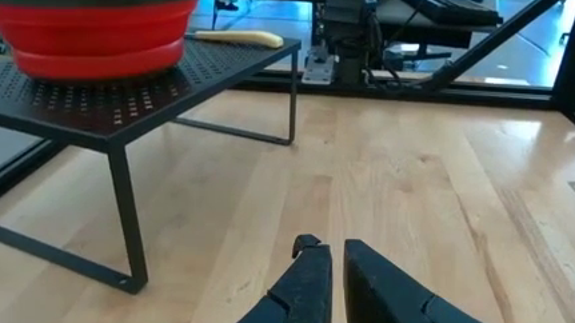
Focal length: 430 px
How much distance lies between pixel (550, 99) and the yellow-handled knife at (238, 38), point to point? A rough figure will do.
Estimated: 0.56 m.
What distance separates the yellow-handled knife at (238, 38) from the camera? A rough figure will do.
Approximately 0.50 m.
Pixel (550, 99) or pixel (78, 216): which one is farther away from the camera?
Pixel (550, 99) is the more distant one.
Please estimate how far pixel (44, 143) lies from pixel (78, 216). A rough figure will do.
My estimate is 0.16 m.
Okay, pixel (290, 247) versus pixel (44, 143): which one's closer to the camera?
Pixel (290, 247) is nearer the lens.
